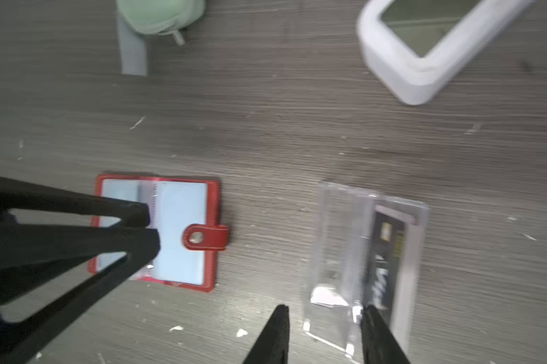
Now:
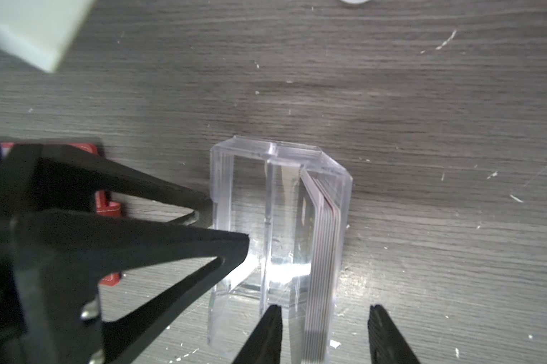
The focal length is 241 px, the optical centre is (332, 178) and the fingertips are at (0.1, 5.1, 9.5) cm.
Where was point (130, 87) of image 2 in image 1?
[251, 145]
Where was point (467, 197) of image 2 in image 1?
[493, 234]
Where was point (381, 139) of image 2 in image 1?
[429, 190]
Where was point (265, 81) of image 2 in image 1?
[348, 147]
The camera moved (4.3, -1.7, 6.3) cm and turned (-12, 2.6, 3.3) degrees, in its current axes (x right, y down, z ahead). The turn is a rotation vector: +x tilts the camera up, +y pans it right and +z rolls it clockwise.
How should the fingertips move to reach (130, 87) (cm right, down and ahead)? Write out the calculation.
In image 1: (251, 145)
Lens distortion: small
Corrected for the turn = (251, 145) rotated by (12, -2.6, -3.3) degrees = (231, 96)
Disparity in x = 231 - 130 = 101 px
Pixels from centre = 231 - 332 = -101 px
Depth = (focal length * move right - pixels from centre * move ahead) / disparity = (241 * 4.3 - (-101) * 6.3) / 101 = (1036.3 - (-636.3)) / 101 = 1672.6 / 101 = 16.6 cm
Right of the camera ~ -13.9 cm
Down from the camera ~ -5.9 cm
From the fingertips = (right, down, depth) - fingertips = (-13.9, -5.9, 16.6) - (0.1, 5.1, 9.5) = (-14.0, -11.0, 7.1) cm
If I closed now, would that point be between the fingertips? no
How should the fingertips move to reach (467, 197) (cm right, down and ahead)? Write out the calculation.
In image 1: (493, 234)
Lens distortion: small, but non-square pixels can throw off triangulation
Estimated depth ~ 13.6 cm
Right of the camera = (x - centre x) * depth / focal length = (467 - 332) * 13.6 / 241 = 7.6 cm
Down from the camera = (y - centre y) * depth / focal length = (197 - 178) * 13.6 / 241 = 1.1 cm
From the fingertips = (right, down, depth) - fingertips = (7.6, 1.1, 13.6) - (0.1, 5.1, 9.5) = (7.5, -4.0, 4.1) cm
If I closed now, would that point be between the fingertips? no
